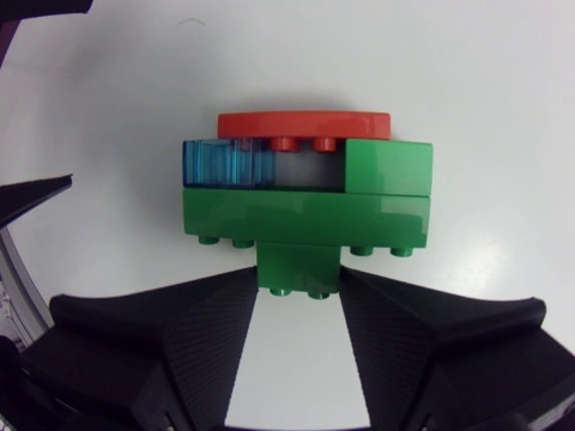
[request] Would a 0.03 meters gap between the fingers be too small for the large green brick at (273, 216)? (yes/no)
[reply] No
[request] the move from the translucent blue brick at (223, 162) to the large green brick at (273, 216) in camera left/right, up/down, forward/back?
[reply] Right: 0.019 meters / down: 0.019 meters / back: 0.003 meters
